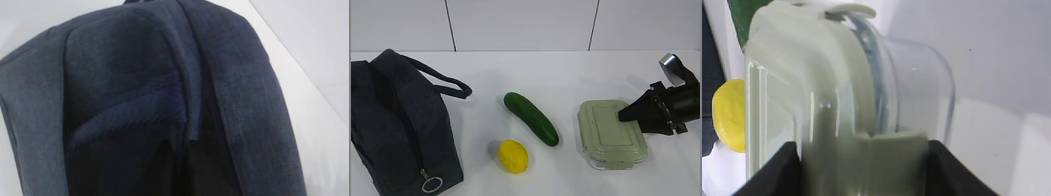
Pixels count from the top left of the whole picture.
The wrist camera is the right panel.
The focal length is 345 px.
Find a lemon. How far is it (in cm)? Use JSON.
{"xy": [732, 115], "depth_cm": 29.8}
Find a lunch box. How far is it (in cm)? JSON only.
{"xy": [828, 112], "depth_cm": 9.4}
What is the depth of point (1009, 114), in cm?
13.8
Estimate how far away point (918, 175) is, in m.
0.102
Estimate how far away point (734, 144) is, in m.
0.300
